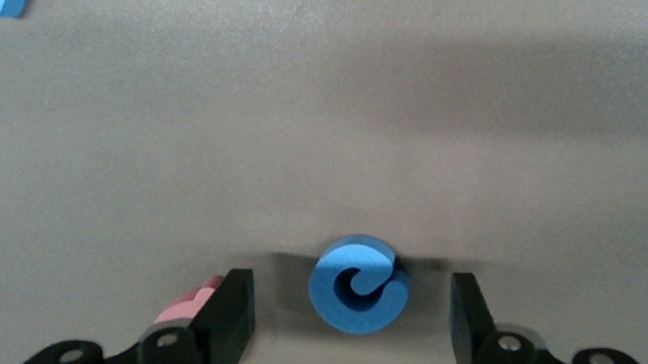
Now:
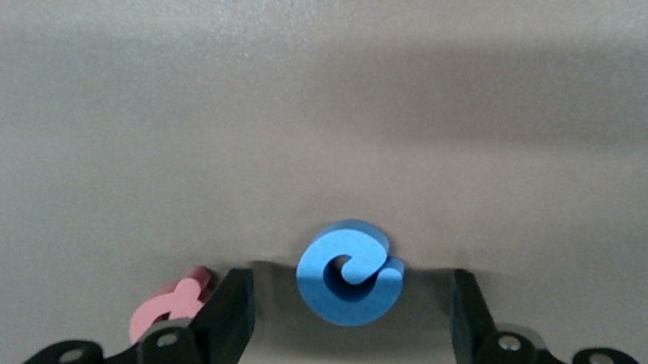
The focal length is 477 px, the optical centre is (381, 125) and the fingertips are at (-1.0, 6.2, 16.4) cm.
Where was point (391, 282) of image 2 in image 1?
[397, 294]
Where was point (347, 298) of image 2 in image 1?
[354, 307]
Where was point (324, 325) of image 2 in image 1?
[331, 330]
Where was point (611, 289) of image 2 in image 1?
[610, 280]
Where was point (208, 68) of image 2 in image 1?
[227, 64]
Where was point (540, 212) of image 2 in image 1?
[542, 205]
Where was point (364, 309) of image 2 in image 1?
[371, 318]
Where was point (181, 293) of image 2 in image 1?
[199, 299]
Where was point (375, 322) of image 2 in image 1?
[381, 330]
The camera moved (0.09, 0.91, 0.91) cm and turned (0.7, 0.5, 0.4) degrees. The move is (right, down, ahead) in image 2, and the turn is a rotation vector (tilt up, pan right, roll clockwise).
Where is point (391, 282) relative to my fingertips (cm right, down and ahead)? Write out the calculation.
In image 1: (397, 294)
Lens distortion: small
Without the rotation = (397, 294) rotated by (-0.7, -0.5, -0.4) degrees = (394, 300)
Disparity in y = 300 - 282 = 18 px
Pixels from centre = 300 - 125 = 175 px
Depth = (focal length * move down - pixels from centre * move ahead) / disparity = (477 * 0.91 - 175 * 0.91) / 18 = (434.07 - 159.25) / 18 = 274.82 / 18 = 15.3 cm
Right of the camera = (x - centre x) * depth / focal length = (391 - 381) * 15.3 / 477 = 0.3 cm
Down from the camera = (y - centre y) * depth / focal length = (282 - 125) * 15.3 / 477 = 5.0 cm
From the fingertips = (right, down, depth) - fingertips = (0.3, 5.0, 15.3) - (-1.0, 6.2, 16.4) = (1.3, -1.2, -1.1) cm
Between the fingers? maybe
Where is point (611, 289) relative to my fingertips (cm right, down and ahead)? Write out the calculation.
In image 1: (610, 280)
Lens distortion: small
Without the rotation = (610, 280) rotated by (-0.7, -0.5, -0.4) degrees = (607, 284)
Disparity in y = 284 - 289 = -5 px, too small to triangulate
Estimated depth: about 14.8 cm
Right of the camera = (x - centre x) * depth / focal length = (611 - 381) * 14.8 / 477 = 7.1 cm
Down from the camera = (y - centre y) * depth / focal length = (289 - 125) * 14.8 / 477 = 5.1 cm
From the fingertips = (right, down, depth) - fingertips = (7.1, 5.1, 14.8) - (-1.0, 6.2, 16.4) = (8.1, -1.1, -1.6) cm
Between the fingers? no
